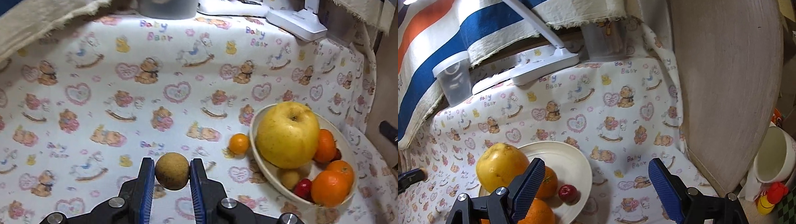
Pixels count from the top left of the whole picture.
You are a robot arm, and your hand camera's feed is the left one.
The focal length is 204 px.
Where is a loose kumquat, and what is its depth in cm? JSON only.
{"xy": [238, 144], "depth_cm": 24.6}
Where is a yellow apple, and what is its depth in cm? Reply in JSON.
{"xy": [288, 136], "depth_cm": 19.3}
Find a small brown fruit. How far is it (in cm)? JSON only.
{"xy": [172, 171], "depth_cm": 11.7}
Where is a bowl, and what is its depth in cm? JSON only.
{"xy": [257, 155], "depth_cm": 22.0}
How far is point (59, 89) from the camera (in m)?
0.24
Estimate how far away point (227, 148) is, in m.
0.27
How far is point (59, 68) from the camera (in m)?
0.22
